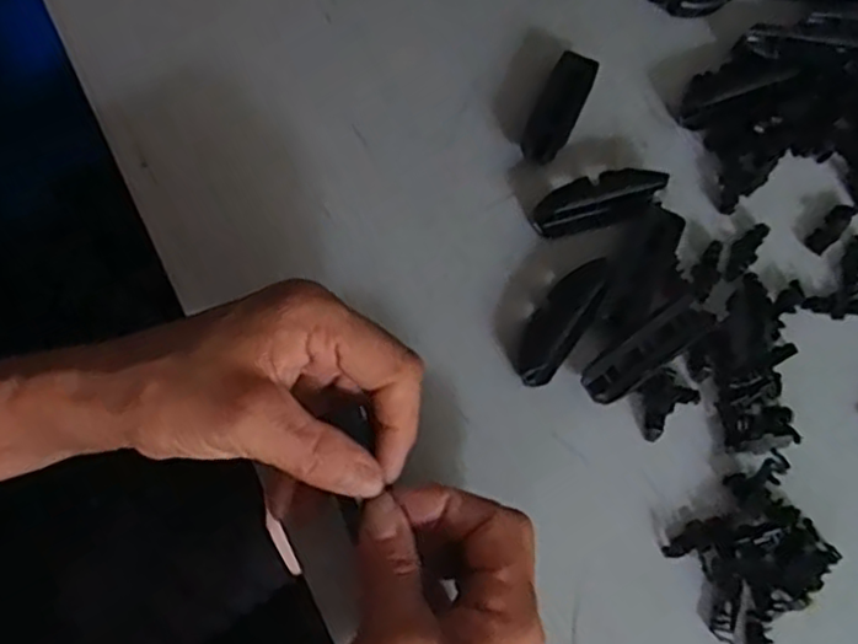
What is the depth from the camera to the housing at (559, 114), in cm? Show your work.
Opposite edges: (582, 55), (533, 161)
True size parallel to the image plane: about 6.2 cm
Size in pixels = sqrt((582 - 533)^2 + (161 - 55)^2) = 117 px
Focal length: about 800 px
Depth = focal length * true size / size in pixels = 800 * 6.2 / 117 = 42.4 cm
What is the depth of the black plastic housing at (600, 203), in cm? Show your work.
Opposite edges: (531, 218), (667, 183)
True size parallel to the image plane: about 7.1 cm
Size in pixels = sqrt((667 - 531)^2 + (218 - 183)^2) = 140 px
Depth = focal length * true size / size in pixels = 800 * 7.1 / 140 = 40.6 cm
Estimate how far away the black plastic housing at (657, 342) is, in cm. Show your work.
Opposite edges: (589, 396), (705, 310)
True size parallel to the image plane: about 6.8 cm
Size in pixels = sqrt((705 - 589)^2 + (396 - 310)^2) = 144 px
Depth = focal length * true size / size in pixels = 800 * 6.8 / 144 = 37.8 cm
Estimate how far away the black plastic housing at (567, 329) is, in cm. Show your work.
Opposite edges: (606, 258), (519, 376)
True size parallel to the image plane: about 7.0 cm
Size in pixels = sqrt((606 - 519)^2 + (376 - 258)^2) = 147 px
Depth = focal length * true size / size in pixels = 800 * 7.0 / 147 = 38.1 cm
